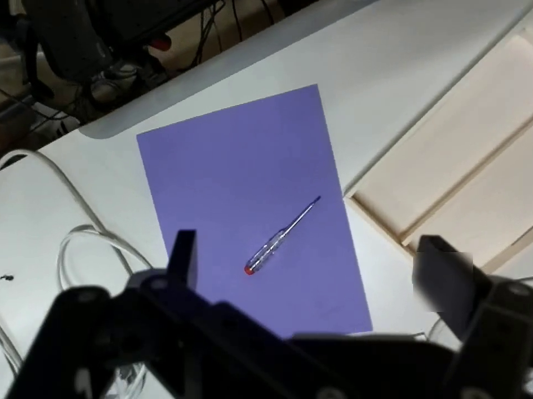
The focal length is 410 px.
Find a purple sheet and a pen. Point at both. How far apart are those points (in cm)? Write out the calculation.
Purple sheet: at (230, 194), depth ≈ 55.4 cm
Pen: at (273, 243), depth ≈ 54.7 cm
Difference in the image plane ≈ 8.7 cm
Depth difference = 55.4 − 54.7 = 0.7 cm
Straight-line distance = √(difference in the image plane² + depth difference²) = √(8.7² + 0.7²) = 8.7 cm
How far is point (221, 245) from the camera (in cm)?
57.0
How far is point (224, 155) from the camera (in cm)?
54.8
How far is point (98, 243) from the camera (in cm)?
62.3
